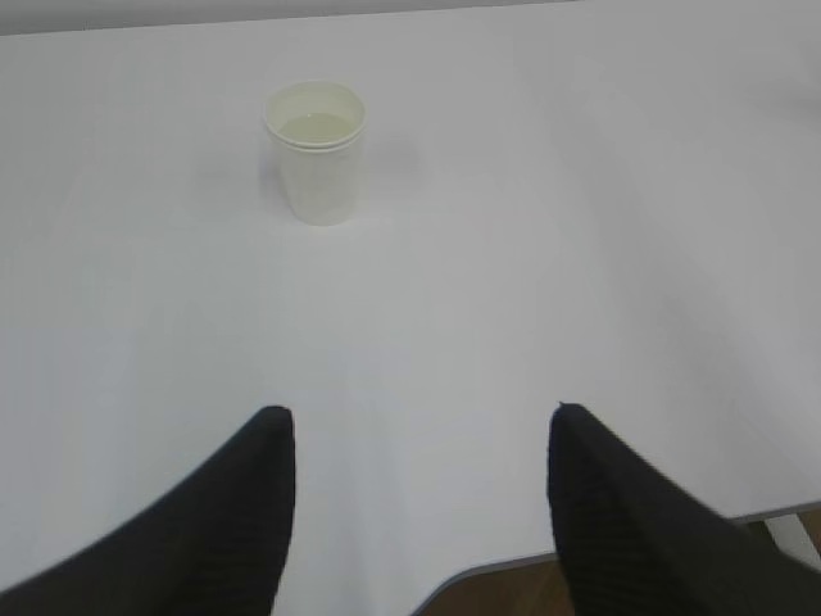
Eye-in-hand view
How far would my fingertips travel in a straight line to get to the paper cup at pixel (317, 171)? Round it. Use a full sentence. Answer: The gap from the gripper tips to the paper cup at pixel (317, 171) is around 0.33 metres.
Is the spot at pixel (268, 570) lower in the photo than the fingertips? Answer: Yes.
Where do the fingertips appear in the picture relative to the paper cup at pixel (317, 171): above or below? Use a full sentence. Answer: In the picture, the fingertips are below the paper cup at pixel (317, 171).
